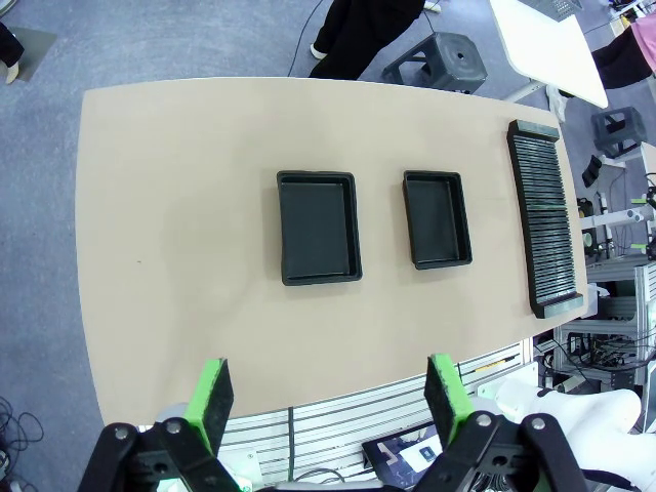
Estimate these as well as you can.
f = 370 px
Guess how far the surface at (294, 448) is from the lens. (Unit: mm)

Around 728 millimetres.

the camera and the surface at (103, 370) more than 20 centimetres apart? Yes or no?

yes

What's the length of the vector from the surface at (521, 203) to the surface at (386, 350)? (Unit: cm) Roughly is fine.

~48 centimetres

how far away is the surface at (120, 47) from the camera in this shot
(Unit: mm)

I'd estimate 1314 millimetres.

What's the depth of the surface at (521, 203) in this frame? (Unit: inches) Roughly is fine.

I'd say 32 inches.

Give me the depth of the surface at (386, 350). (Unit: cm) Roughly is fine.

Depth: 67 centimetres.

